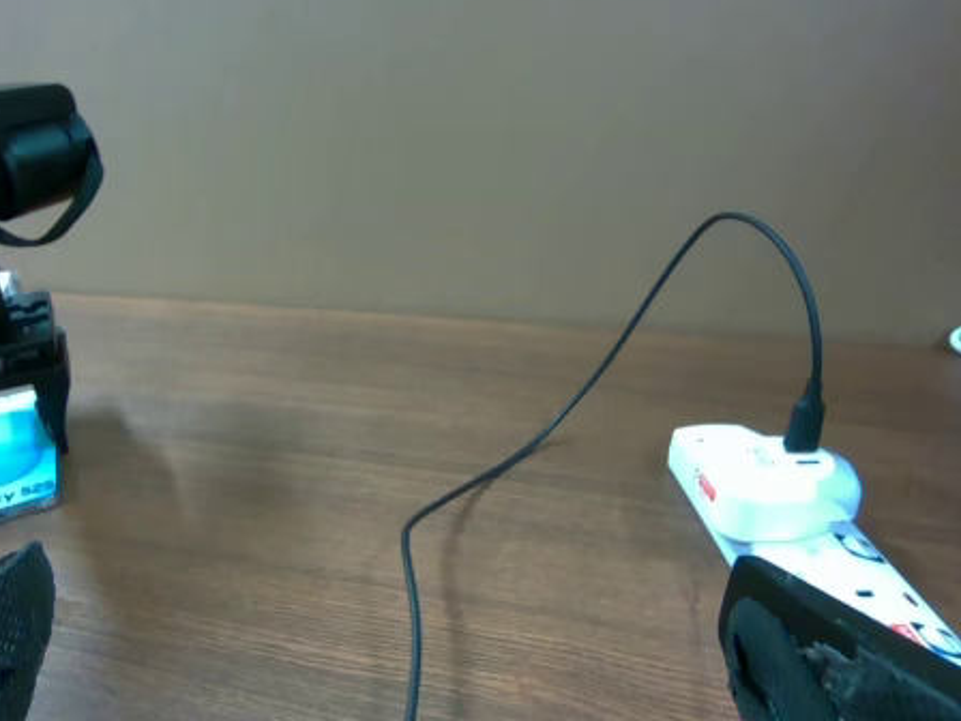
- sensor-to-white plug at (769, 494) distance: 12.4 inches
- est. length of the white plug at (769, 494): 3.9 inches
